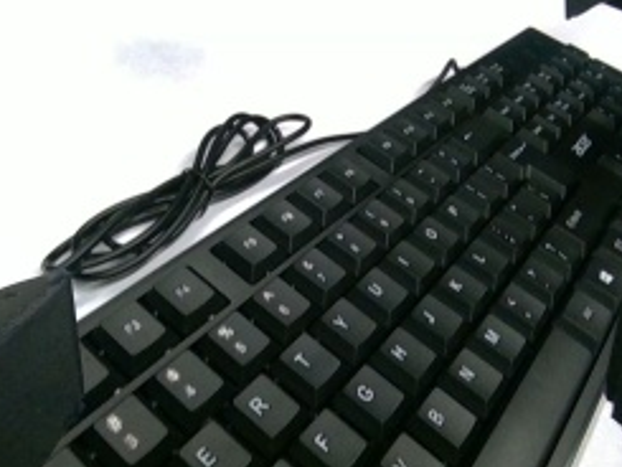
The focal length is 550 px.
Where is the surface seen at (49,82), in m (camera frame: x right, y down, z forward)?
(-0.122, -0.070, 0.254)

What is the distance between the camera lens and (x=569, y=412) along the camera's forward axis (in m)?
0.166

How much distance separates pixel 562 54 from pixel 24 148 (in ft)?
1.007

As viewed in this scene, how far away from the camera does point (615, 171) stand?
0.268 m

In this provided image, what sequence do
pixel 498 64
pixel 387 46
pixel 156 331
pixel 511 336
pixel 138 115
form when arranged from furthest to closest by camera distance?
1. pixel 387 46
2. pixel 498 64
3. pixel 138 115
4. pixel 511 336
5. pixel 156 331

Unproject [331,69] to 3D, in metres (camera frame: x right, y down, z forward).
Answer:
(0.011, -0.092, 0.314)

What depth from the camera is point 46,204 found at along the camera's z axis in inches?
7.91

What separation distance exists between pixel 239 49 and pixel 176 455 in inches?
9.48

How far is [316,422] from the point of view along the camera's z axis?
14.1 centimetres

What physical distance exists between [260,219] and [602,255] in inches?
5.31

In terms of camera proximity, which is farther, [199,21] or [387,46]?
[387,46]

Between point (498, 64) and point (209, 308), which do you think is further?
point (498, 64)

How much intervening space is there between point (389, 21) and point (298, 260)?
25.5 cm

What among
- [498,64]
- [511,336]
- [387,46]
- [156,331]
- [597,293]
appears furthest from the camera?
[387,46]

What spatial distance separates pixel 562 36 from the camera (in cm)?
42.0

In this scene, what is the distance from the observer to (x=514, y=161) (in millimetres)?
248

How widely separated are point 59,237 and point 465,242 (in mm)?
148

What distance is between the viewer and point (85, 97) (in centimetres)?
25.1

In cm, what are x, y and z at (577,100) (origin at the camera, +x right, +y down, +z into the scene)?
(14.5, -7.2, 30.5)

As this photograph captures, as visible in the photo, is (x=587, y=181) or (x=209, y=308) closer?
(x=209, y=308)

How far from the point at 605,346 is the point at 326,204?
0.353 feet

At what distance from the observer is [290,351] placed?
15.4cm

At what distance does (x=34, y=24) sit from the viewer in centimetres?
28.7
